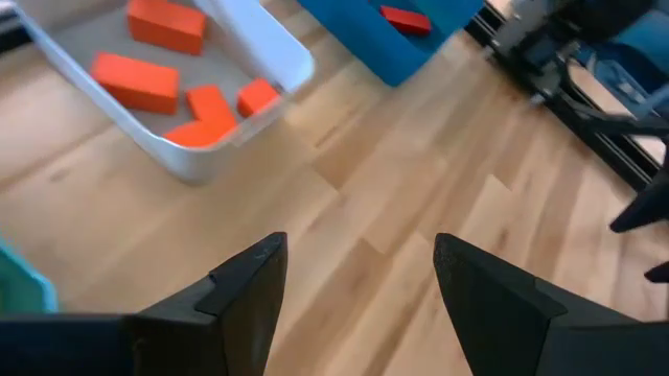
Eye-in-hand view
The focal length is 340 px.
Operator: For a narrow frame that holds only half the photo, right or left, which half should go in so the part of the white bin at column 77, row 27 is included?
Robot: left
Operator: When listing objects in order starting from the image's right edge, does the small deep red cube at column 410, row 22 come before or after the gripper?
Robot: before
